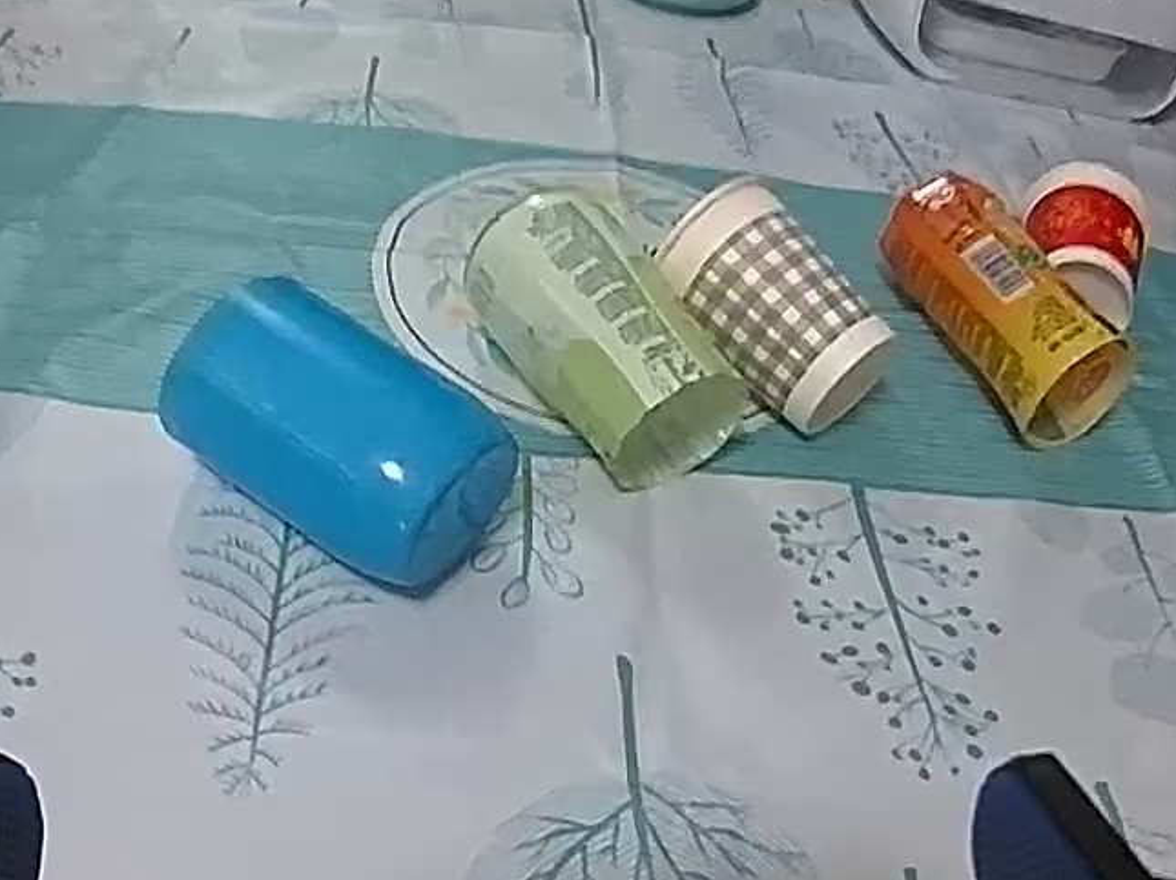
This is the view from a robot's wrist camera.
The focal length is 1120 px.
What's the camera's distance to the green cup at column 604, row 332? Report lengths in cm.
Maybe 47.6 cm.
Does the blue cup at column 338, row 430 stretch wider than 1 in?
Yes.
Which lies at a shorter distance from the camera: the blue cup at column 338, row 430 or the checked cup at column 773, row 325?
The blue cup, it seems.
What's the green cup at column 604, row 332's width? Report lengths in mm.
About 77 mm.
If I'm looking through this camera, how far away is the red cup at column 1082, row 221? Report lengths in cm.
60.8 cm, roughly.
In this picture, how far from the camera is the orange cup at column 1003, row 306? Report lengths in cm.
Approximately 54.8 cm.
